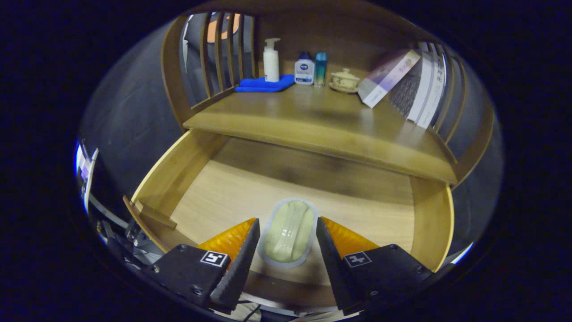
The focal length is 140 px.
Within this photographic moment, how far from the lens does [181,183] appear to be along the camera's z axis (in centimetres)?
23.1

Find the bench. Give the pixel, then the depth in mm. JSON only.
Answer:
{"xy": [313, 120], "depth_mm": 209}

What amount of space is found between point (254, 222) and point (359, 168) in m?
0.254

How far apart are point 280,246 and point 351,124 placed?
0.750 ft

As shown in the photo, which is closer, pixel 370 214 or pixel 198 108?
pixel 370 214

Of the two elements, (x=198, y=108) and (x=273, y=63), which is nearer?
(x=198, y=108)

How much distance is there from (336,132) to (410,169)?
0.121 m

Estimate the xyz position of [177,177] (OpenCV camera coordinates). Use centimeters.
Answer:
(-22.4, 3.3, 21.8)

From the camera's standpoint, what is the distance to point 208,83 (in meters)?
0.239

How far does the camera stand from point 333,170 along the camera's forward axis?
29.2cm

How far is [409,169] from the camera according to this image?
0.462 ft

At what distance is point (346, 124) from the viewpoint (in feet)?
0.668

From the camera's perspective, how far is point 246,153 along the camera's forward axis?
326 millimetres

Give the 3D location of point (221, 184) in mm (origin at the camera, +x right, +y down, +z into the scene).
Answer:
(-139, 51, 265)

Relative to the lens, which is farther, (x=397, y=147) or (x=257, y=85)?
(x=257, y=85)

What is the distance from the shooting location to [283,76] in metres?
0.393

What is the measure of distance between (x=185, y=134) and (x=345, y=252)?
0.314 m

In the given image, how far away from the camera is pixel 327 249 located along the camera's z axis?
3.75 inches
